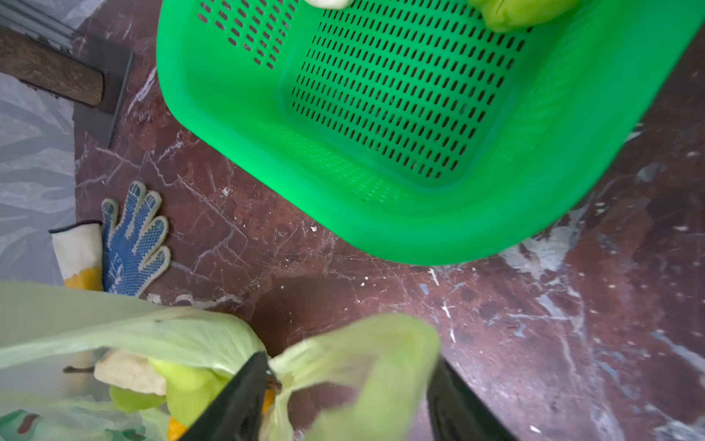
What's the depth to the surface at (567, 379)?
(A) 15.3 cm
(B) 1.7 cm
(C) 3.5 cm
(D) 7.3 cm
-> (A) 15.3 cm
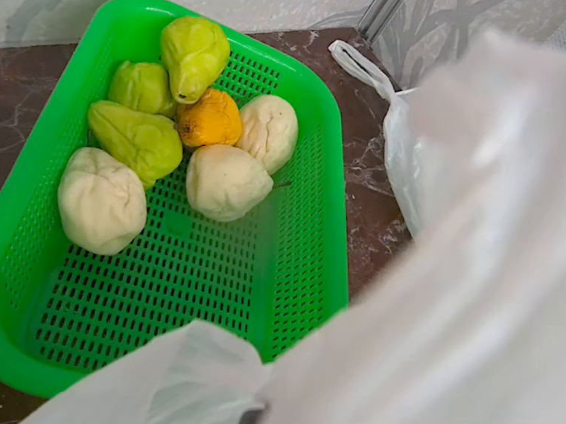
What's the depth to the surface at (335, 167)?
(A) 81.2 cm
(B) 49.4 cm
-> (B) 49.4 cm
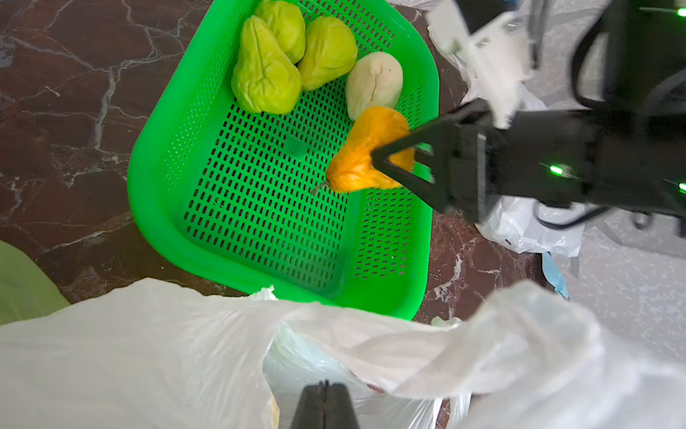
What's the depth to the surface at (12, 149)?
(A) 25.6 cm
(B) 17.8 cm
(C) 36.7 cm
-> (A) 25.6 cm
